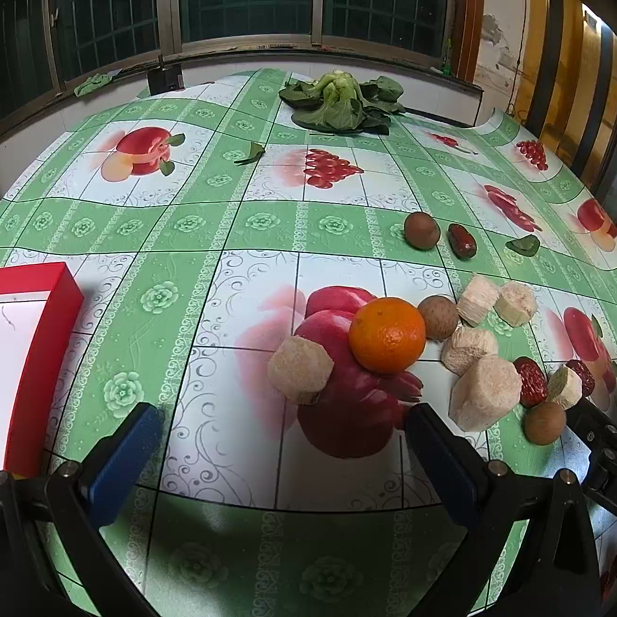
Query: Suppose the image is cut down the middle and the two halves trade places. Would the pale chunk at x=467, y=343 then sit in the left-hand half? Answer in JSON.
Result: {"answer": "yes"}
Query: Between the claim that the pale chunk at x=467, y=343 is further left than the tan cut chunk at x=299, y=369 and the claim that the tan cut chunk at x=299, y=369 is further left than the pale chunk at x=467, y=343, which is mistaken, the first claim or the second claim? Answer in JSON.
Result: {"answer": "the first claim"}
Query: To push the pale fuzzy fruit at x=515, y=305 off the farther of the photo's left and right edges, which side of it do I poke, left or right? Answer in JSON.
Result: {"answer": "right"}
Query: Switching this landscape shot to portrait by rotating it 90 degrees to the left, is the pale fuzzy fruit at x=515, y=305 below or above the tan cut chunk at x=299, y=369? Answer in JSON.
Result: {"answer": "above"}
